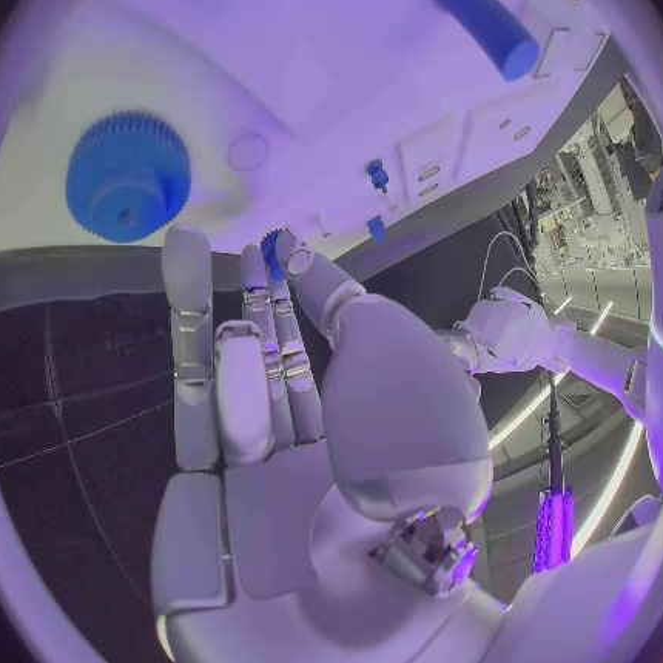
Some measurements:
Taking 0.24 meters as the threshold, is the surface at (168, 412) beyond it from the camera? yes
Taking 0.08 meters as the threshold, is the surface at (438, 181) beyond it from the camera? yes
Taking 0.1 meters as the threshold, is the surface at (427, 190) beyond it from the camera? yes
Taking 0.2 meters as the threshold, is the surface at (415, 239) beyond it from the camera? yes
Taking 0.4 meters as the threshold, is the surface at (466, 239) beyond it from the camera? yes
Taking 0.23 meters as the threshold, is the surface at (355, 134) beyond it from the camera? no
